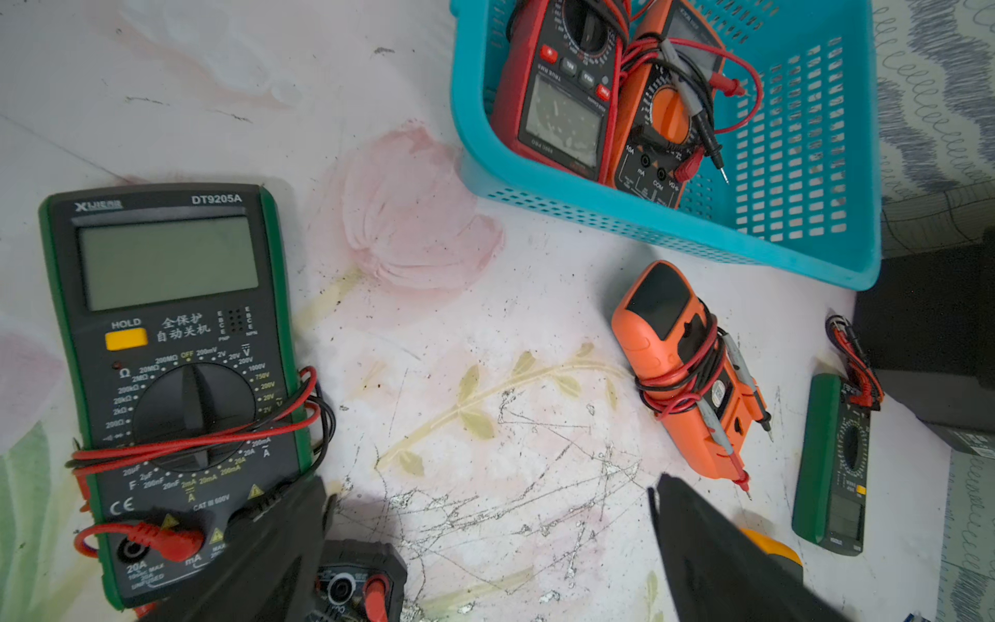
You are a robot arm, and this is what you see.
> left/right + up/down from the gripper axis to the orange-and-black multimeter at 654,130
I need it in centimetres.
right by 12.2cm and up by 7.8cm
> Does reaching the basket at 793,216 mean moving the hand left or right?
right
> The orange multimeter at 685,359: nearer than 10cm to the end effector's fingertips? (Y/N)
N
> Which way and how far, on each of its three axes, should the hand travel to reach the red multimeter at 557,89 (centimetres)?
right by 4.2cm, up by 10.1cm and forward by 19.4cm
> To aim the TCP right at the basket, is that up or down in the image?
up
